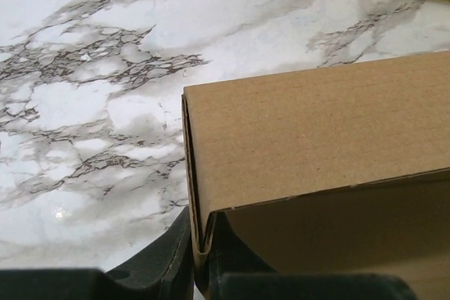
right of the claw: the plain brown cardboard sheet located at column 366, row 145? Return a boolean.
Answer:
True
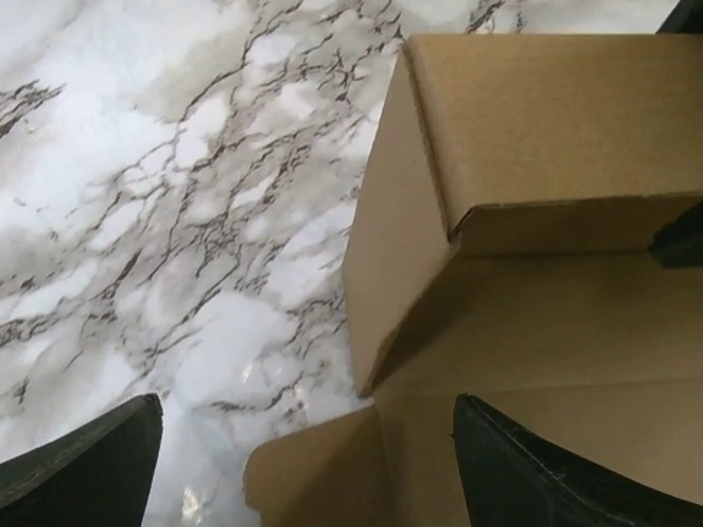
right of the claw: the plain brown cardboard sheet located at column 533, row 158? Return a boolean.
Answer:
True
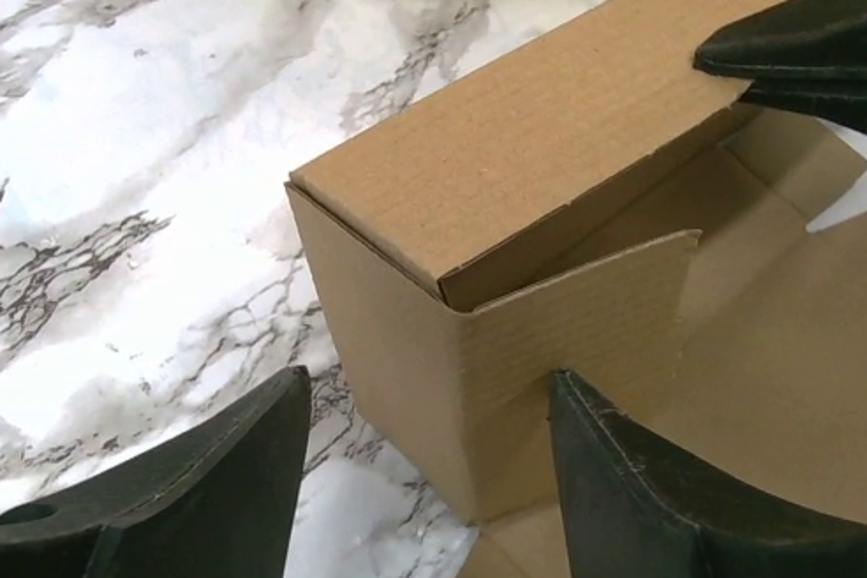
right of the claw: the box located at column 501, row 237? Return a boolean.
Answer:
True
